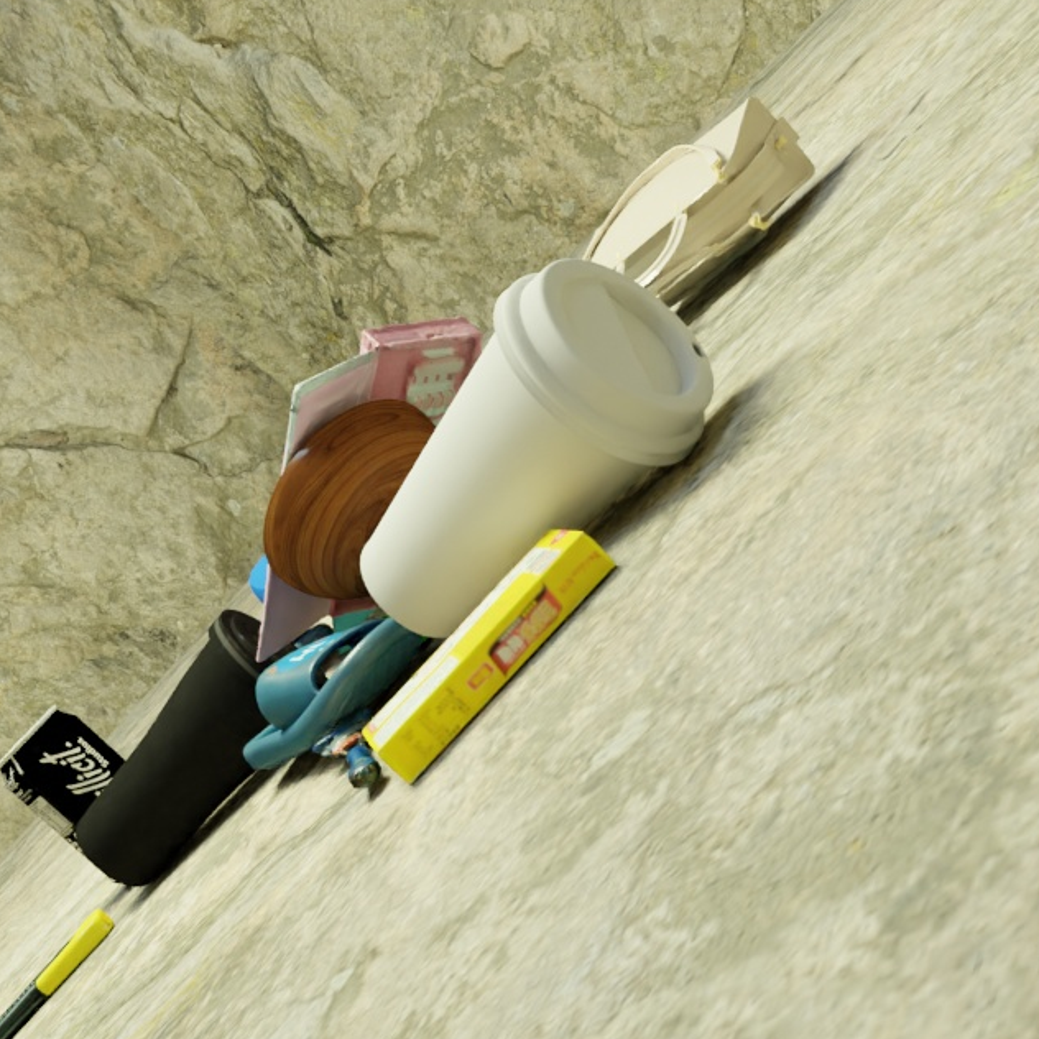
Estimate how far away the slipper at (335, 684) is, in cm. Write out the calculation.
Edge pixels: (243, 749), (428, 640)
Actual span parallel to the image plane ≈ 14.1 cm
Apparent span = √((428 − 243)² + (749 − 640)²) = 215 px
Focal length ≈ 1510 px
Distance = focal length × actual span ÷ apparent span = 1510 × 14.1 ÷ 215 = 99.0 cm
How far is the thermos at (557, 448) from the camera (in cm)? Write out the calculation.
Edge pixels: (362, 579), (691, 334)
Actual span parallel to the image plane ≈ 23.4 cm
Apparent span = √((691 − 362)² + (579 − 334)²) = 410 px
Distance = focal length × actual span ÷ apparent span = 1510 × 23.4 ÷ 410 = 86.2 cm
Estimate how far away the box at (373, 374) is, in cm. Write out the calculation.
Edge pixels: (445, 319), (256, 660)
Actual span parallel to the image plane ≈ 27.3 cm
Apparent span = √((445 − 256)² + (660 − 319)²) = 390 px
Distance = focal length × actual span ÷ apparent span = 1510 × 27.3 ÷ 390 = 105.7 cm
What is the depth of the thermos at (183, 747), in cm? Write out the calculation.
Edge pixels: (257, 623), (94, 866)
Actual span parallel to the image plane ≈ 22.0 cm
Apparent span = √((257 − 94)² + (866 − 623)²) = 293 px
Distance = focal length × actual span ÷ apparent span = 1510 × 22.0 ÷ 293 = 113.4 cm
